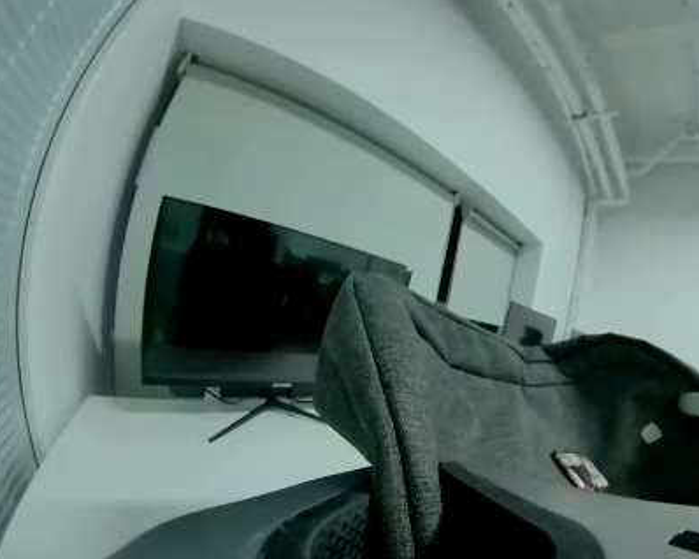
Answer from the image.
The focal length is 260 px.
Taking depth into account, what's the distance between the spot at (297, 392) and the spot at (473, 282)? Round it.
1.2 m
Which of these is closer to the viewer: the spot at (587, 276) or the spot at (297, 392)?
the spot at (297, 392)
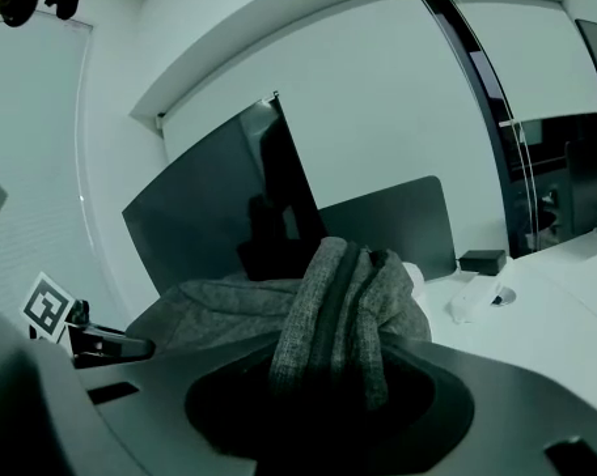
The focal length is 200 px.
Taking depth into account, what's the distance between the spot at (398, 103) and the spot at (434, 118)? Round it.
0.1 m
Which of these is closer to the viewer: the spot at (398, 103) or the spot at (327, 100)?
the spot at (398, 103)
